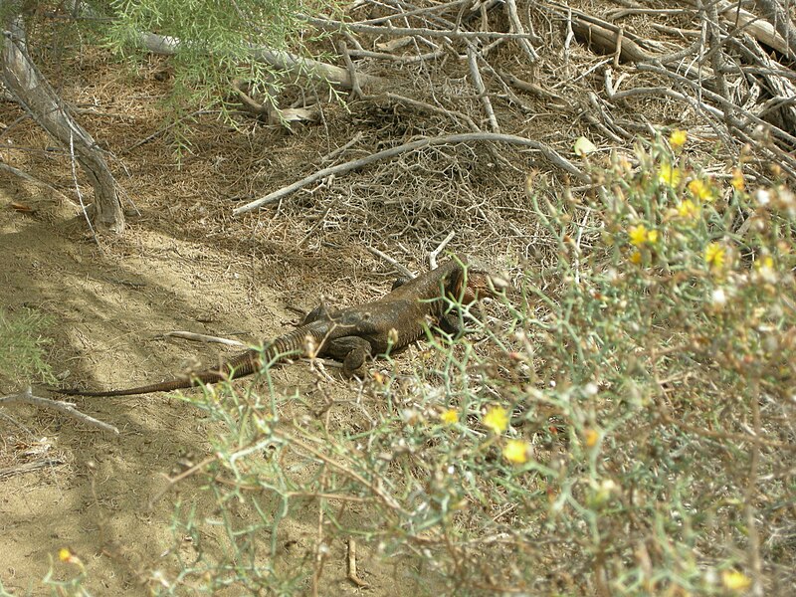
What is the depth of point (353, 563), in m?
3.945
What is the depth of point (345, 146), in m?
6.873
